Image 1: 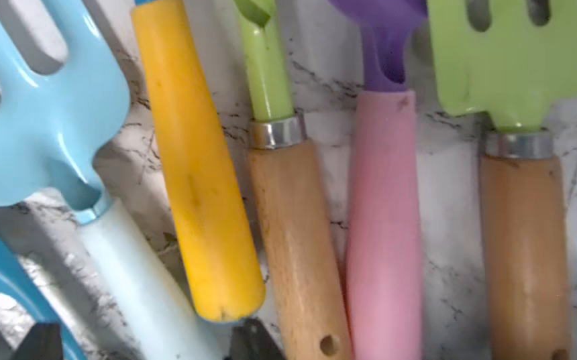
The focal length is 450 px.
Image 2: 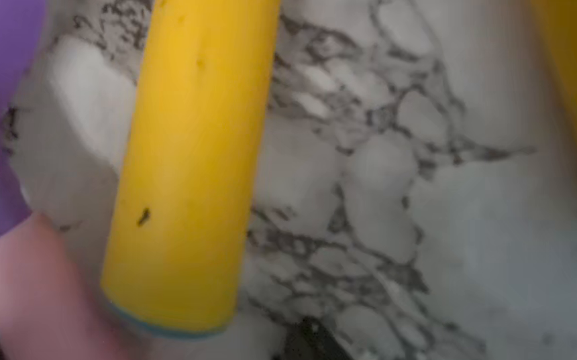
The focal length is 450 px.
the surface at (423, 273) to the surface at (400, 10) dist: 55 millimeters
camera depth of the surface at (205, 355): 110 millimeters
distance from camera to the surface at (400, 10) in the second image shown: 105 millimeters
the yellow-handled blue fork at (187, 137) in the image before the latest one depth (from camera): 144 millimeters
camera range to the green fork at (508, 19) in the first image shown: 186 millimeters
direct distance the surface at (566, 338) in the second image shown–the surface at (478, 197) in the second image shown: 35 millimeters
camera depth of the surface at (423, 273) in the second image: 119 millimeters
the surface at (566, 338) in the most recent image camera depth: 129 millimeters
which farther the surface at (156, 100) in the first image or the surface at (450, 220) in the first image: The surface at (450, 220) in the first image
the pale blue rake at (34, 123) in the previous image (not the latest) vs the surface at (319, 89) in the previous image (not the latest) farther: The surface at (319, 89) in the previous image (not the latest)
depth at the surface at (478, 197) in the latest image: 118 millimeters
